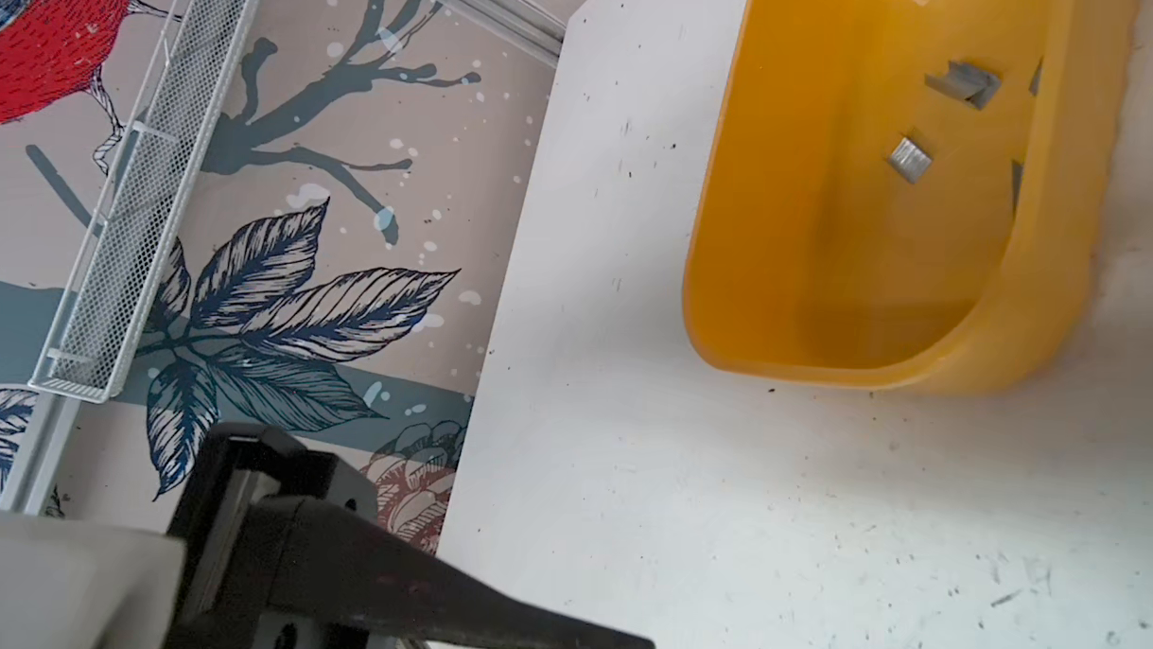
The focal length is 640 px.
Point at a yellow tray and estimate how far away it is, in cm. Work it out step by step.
Location: (872, 281)
Opposite edges: (739, 44), (1118, 109)
Apparent span = sqrt((1118 - 739)^2 + (109 - 44)^2) = 385 px
Real span: about 17.0 cm
Depth = focal length * real span / apparent span = 640 * 17.0 / 385 = 28.3 cm
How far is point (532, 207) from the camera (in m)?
0.733
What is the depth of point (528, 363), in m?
0.625
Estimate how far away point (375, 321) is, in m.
0.749
